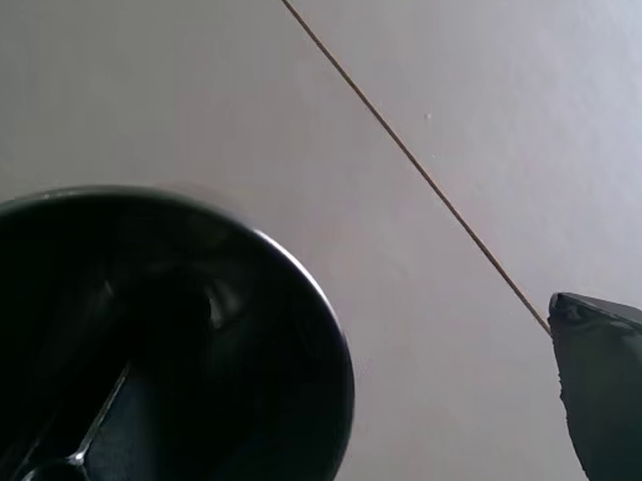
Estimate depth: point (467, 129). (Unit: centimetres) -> 19.1 centimetres
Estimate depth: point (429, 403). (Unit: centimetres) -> 16.1 centimetres
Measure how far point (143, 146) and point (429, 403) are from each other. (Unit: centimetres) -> 12.4 centimetres
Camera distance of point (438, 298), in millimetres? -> 173 millimetres
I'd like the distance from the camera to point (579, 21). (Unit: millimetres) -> 219 millimetres
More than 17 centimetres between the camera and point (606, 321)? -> no
